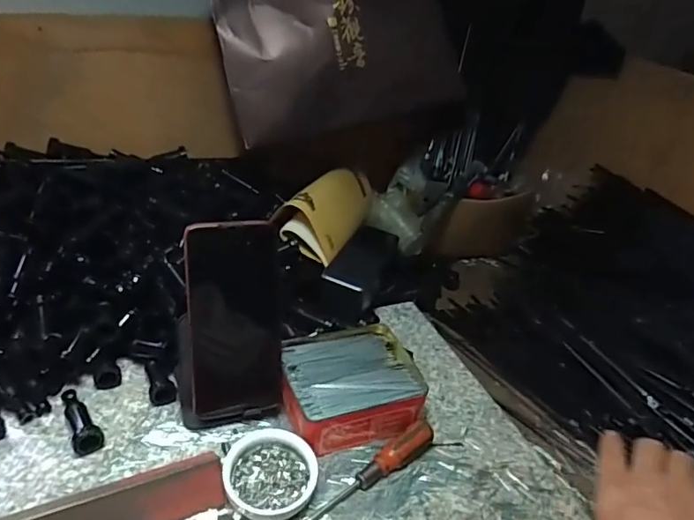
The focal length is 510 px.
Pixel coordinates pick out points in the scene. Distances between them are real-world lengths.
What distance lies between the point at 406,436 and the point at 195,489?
0.592ft

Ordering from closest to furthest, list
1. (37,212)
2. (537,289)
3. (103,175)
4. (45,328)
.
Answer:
1. (45,328)
2. (37,212)
3. (103,175)
4. (537,289)

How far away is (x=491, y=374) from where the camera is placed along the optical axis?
0.60 meters

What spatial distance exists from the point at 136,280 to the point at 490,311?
1.388ft

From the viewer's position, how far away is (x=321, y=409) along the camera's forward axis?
0.45 meters

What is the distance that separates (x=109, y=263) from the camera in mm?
531

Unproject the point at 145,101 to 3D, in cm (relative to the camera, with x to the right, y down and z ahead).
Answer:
(-25.5, -20.0, 63.7)

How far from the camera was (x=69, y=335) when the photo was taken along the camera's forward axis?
0.47m

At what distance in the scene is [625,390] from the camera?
20.96 inches

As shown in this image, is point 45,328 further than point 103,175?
No

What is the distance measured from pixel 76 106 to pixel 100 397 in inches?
13.70

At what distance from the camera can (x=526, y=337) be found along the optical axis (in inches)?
24.28

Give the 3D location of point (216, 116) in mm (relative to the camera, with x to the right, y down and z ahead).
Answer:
(-176, -193, 687)

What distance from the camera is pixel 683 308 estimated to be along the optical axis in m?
0.56

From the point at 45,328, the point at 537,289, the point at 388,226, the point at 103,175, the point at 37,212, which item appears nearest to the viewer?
the point at 45,328

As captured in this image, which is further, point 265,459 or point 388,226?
point 388,226

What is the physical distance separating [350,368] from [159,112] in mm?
414

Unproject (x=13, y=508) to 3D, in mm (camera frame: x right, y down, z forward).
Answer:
(-252, 188, 377)

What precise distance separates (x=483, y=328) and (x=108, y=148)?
519mm

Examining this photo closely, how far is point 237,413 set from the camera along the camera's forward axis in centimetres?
45.2

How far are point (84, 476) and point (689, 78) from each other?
0.77m

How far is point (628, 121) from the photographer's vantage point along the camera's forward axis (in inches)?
28.08

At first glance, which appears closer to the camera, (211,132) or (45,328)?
(45,328)
